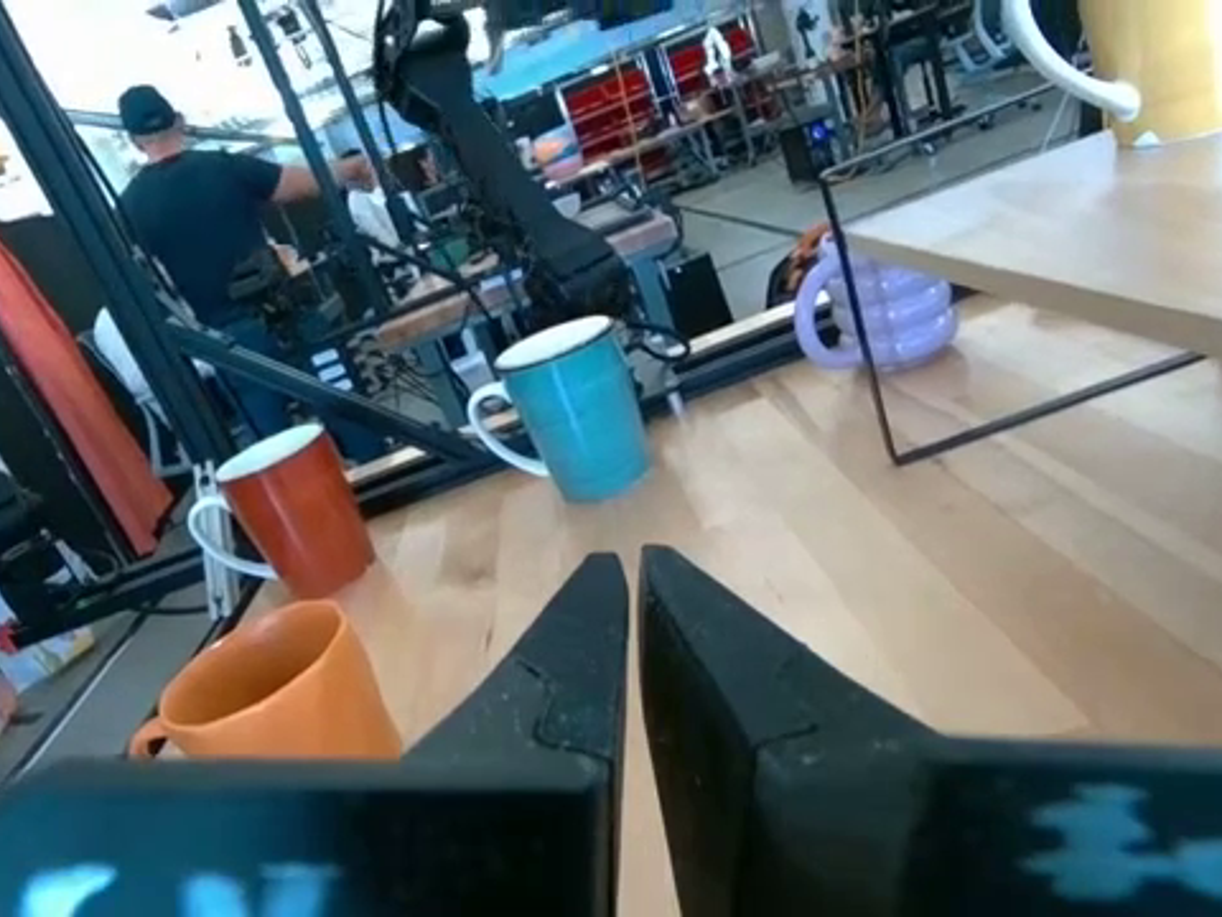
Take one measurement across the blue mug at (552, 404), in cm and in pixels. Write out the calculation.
Physical size: about 13.1 cm
Opposite edges: (530, 337), (584, 499)
Size in pixels = sqrt((584 - 530)^2 + (499 - 337)^2) = 171 px
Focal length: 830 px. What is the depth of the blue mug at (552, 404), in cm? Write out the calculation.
Depth = focal length * physical size / size in pixels = 830 * 13.1 / 171 = 63.6 cm
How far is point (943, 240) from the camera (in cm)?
36.9
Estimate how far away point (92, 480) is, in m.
3.548
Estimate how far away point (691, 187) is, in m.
4.873
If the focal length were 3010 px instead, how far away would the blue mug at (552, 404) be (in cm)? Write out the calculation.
Depth = focal length * physical size / size in pixels = 3010 * 13.1 / 171 = 230.6 cm
